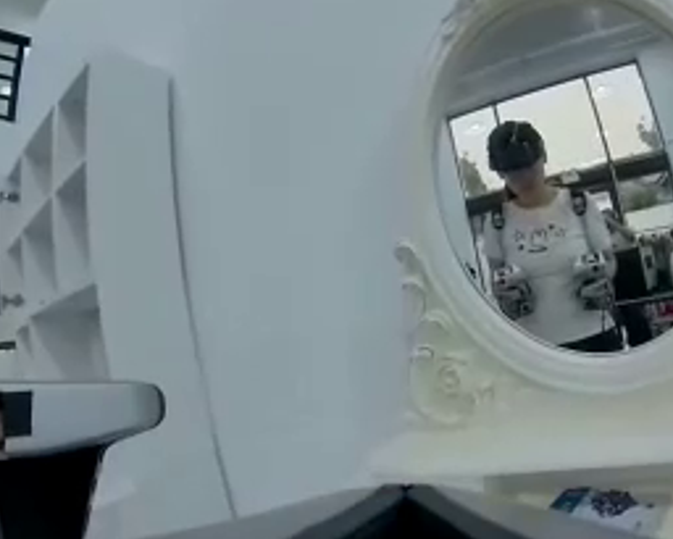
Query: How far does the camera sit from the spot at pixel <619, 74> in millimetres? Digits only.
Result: 471
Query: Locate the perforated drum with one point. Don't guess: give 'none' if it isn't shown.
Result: none
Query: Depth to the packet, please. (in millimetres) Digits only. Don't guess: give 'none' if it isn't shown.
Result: 380
